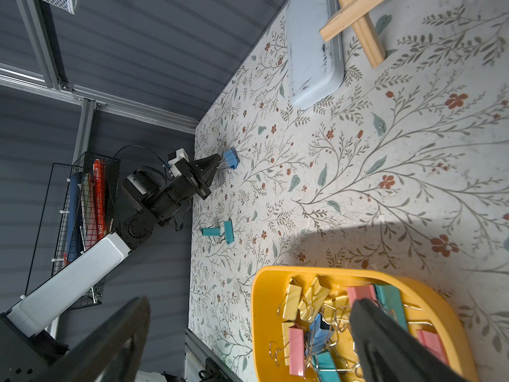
Viewed through the wrist-mounted camera, the wooden easel is displaced vertically from the gripper's boresight by 135 mm up.
The approach-axis offset between the TCP and the wooden easel is 196 mm.
Horizontally, the wooden easel is offset from the gripper to the right.
